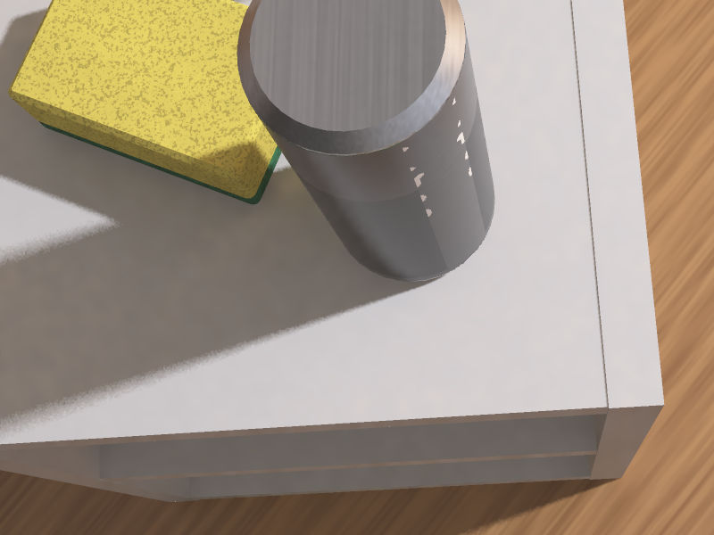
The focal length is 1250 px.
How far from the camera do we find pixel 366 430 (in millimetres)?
536

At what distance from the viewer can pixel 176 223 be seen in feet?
1.39

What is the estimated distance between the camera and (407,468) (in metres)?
0.67

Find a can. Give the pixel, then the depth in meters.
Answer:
[377,124], 0.276 meters

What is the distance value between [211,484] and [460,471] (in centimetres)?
13.6

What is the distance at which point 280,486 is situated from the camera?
26.66 inches

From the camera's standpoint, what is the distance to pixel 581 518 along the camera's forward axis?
664 millimetres

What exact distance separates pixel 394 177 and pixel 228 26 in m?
0.13

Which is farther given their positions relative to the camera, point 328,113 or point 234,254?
point 234,254

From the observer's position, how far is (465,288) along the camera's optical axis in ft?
1.32

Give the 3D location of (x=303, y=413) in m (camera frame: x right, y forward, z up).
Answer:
(-0.017, 0.400, -0.047)

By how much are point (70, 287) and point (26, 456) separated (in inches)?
3.48

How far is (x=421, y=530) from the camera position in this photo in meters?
0.68

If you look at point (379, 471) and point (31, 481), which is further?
point (31, 481)

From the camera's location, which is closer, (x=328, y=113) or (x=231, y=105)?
(x=328, y=113)

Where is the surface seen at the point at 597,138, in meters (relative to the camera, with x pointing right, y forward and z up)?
(0.078, 0.406, 0.042)

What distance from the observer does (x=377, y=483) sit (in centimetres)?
66.9

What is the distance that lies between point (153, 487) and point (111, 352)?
223 mm
